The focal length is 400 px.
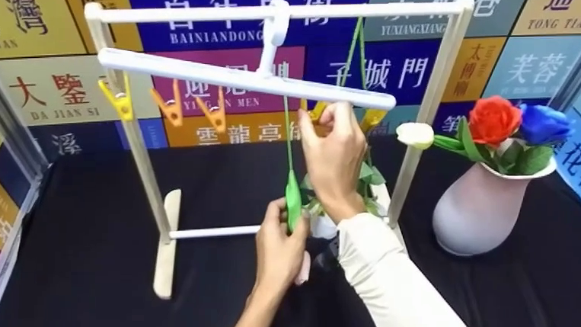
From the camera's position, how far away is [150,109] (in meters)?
0.872

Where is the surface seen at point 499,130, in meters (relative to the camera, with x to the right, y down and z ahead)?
(0.283, -0.046, 0.549)

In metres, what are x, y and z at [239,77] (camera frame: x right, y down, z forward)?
(-0.062, -0.105, 0.481)

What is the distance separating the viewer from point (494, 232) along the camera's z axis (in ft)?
2.240

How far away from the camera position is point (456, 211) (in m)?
0.677

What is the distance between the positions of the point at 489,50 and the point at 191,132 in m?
0.674

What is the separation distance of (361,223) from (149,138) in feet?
2.045

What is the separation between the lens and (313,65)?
0.813 meters

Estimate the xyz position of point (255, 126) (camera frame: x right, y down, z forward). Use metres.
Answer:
(-0.082, -0.085, 0.924)

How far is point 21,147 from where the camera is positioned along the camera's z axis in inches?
33.52

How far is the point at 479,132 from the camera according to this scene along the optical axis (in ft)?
1.861

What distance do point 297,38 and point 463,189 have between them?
40.0 cm

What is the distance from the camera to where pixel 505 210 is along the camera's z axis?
0.653m

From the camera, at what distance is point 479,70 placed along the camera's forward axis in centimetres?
87.9

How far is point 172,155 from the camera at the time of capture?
3.024 ft

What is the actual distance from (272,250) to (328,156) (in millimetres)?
149
